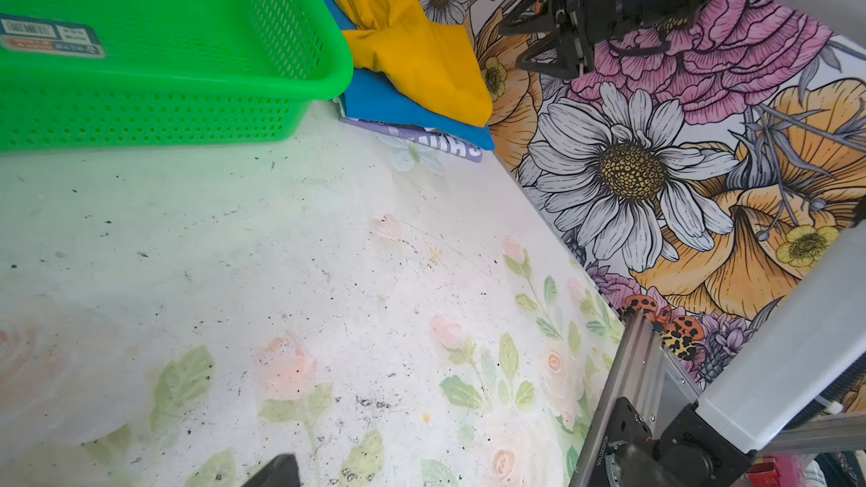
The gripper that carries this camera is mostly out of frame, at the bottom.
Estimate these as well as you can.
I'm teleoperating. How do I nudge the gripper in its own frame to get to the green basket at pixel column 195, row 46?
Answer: Left by 260 millimetres, up by 138 millimetres, forward by 337 millimetres
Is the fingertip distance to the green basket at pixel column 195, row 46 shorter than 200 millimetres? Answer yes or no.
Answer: No
